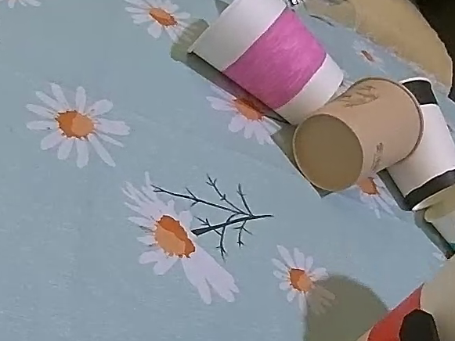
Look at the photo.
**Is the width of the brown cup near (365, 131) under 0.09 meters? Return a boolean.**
True

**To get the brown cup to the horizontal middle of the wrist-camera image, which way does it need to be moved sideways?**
Left

